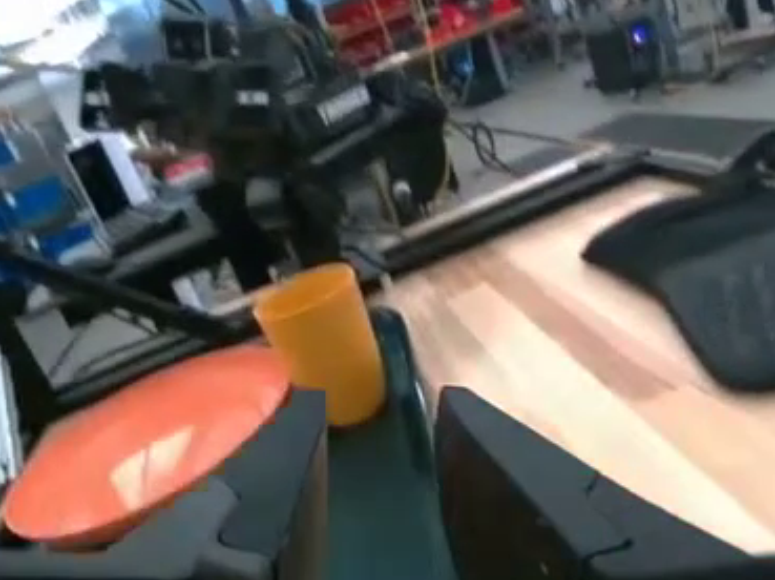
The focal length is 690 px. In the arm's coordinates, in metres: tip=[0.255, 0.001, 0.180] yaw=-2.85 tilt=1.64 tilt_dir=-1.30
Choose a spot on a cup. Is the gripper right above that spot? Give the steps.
Cup: at (324, 343)
Going straight down, the gripper lands: below the picture
Gap right in the picture ~ -0.047 m
Gap up in the picture ~ 0.346 m
Picture right, in the arm's axes = (cos(yaw), sin(yaw)) = (cos(-2.85), sin(-2.85)) = (-0.958, -0.287)
Picture up, in the arm's axes = (-sin(yaw), cos(yaw)) = (0.287, -0.958)
Move = gap right * picture right + gap up * picture up = -0.047 * (-0.958, -0.287) + 0.346 * (0.287, -0.958) = (0.144, -0.318) m
Target = tip + move = (0.255, 0.001) + (0.144, -0.318) = (0.399, -0.317) m
Distance to move = sqrt(0.144**2 + (-0.318)**2) = 0.349 m
Lined up (within 0.02 m)? 0.349 >= 0.02, so no
